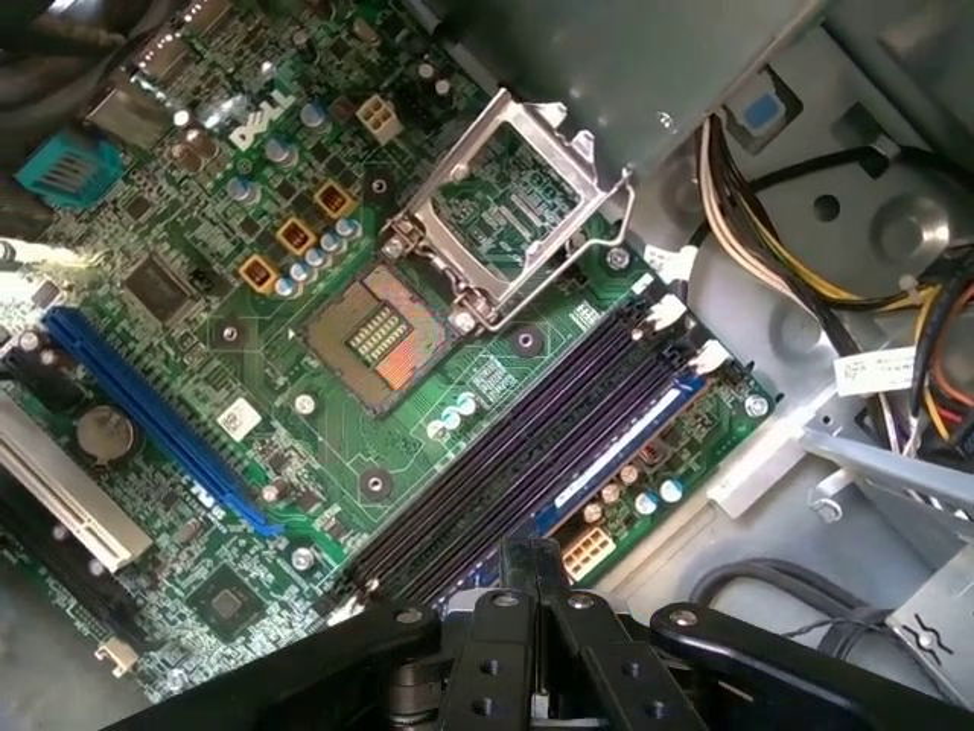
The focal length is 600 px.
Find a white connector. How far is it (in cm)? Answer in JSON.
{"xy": [376, 113], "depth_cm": 19.8}
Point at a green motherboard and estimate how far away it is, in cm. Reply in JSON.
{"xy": [174, 270], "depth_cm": 21.5}
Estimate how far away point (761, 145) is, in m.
0.219
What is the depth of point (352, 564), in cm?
21.3
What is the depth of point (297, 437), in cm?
21.8
